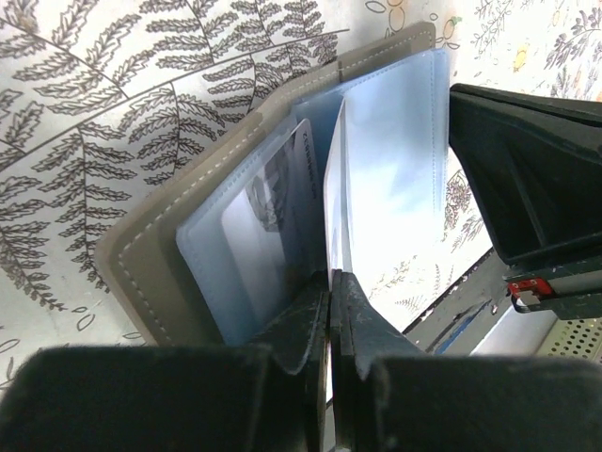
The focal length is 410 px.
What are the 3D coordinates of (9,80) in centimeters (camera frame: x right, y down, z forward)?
(-5.7, -2.9, 8.5)

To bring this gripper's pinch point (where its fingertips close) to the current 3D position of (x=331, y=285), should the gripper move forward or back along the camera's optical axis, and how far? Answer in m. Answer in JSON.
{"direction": "back", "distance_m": 0.026}

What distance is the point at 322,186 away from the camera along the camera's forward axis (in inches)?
5.55

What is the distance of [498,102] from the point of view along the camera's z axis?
159mm

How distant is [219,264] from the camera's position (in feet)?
0.370

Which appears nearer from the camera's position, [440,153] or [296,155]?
[296,155]

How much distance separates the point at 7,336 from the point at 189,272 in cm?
4.3

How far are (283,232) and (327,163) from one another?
0.093 ft

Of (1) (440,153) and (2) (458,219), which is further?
(2) (458,219)

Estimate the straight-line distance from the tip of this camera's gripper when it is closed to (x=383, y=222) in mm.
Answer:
48

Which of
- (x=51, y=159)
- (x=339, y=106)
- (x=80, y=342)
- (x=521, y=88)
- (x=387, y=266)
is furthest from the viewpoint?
(x=521, y=88)

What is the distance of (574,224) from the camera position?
0.478 ft

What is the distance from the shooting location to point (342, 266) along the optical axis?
0.158 metres

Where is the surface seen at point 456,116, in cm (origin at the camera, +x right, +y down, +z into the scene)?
(6.7, -4.7, 16.9)

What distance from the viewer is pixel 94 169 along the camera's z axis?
0.101 m

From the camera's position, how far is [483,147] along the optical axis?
0.166 meters

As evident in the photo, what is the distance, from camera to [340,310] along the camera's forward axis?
0.100 meters

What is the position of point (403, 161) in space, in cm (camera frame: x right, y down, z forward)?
(4.4, -2.7, 16.8)

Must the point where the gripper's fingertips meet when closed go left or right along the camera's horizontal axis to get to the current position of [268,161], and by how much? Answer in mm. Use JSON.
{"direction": "left", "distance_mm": 21}

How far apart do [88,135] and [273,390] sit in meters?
0.083

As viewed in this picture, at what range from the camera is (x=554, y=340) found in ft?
2.361

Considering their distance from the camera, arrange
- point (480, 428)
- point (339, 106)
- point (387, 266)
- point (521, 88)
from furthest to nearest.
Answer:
point (521, 88), point (387, 266), point (339, 106), point (480, 428)

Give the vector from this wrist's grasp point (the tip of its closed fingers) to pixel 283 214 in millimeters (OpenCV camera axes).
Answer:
(-17, -24, -23)

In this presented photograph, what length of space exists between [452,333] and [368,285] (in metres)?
0.167
